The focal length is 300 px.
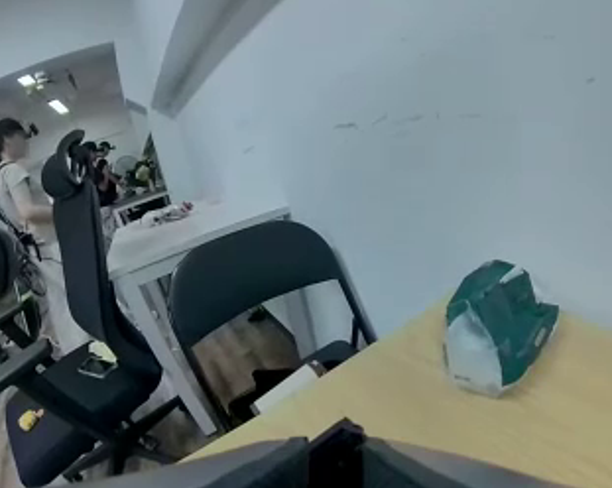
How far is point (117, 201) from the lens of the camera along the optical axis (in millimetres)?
3224

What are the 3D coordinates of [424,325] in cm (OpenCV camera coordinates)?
(15.8, 10.7, 36.7)

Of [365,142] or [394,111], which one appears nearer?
[394,111]

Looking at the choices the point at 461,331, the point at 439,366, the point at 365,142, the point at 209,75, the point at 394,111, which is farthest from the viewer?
the point at 209,75

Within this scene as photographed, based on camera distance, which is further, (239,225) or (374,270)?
(239,225)

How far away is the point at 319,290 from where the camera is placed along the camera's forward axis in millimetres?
1045

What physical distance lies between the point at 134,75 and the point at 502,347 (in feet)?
9.833

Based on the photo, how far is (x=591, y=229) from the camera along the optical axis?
277 millimetres

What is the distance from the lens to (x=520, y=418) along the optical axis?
20.5 centimetres

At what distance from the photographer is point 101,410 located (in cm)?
73.9

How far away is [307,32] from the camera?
0.641 m

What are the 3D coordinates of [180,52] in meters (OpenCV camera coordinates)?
(-0.603, -0.924, 1.297)

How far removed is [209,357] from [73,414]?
102.5 cm

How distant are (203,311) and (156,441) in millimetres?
685

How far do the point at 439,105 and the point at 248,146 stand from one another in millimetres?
873

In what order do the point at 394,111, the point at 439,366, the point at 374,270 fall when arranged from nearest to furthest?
the point at 439,366
the point at 394,111
the point at 374,270

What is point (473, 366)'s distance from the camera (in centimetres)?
23.7

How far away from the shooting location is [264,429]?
26.7 centimetres

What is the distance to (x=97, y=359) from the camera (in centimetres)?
95.2

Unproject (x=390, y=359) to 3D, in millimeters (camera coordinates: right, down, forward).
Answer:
(100, 136, 325)

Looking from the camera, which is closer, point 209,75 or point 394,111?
point 394,111

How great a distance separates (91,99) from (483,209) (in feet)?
19.280

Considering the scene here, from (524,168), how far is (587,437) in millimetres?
331
